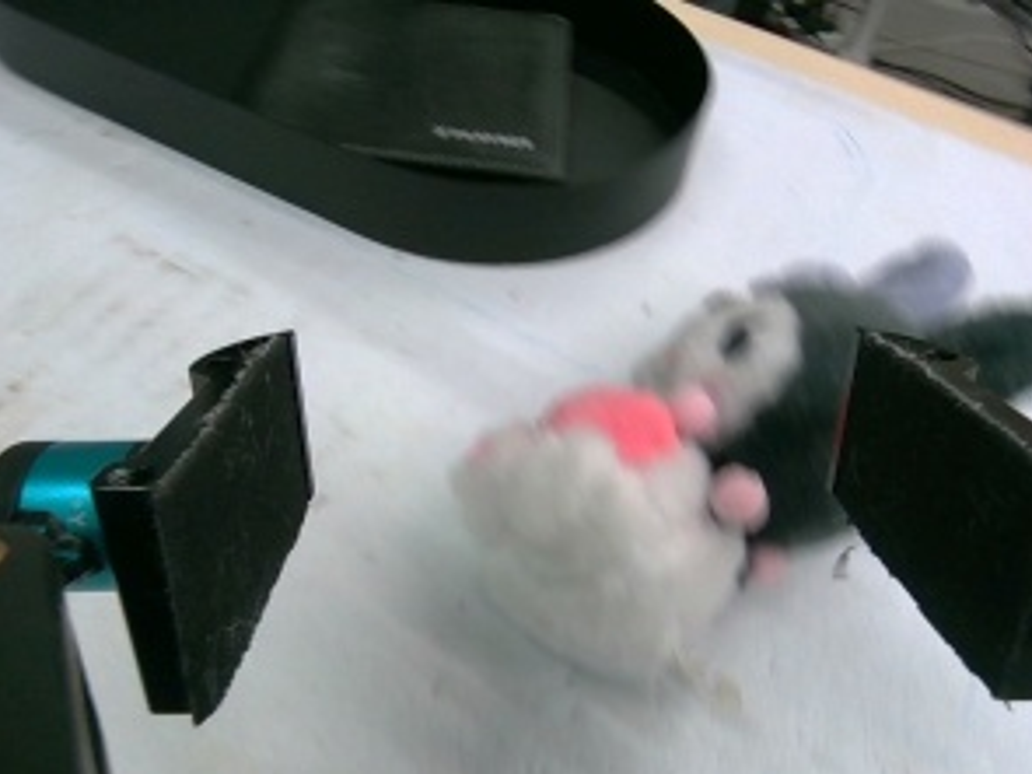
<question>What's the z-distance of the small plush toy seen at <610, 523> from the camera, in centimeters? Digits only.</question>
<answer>12.8</answer>
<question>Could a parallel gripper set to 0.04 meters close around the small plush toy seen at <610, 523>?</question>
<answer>No.</answer>
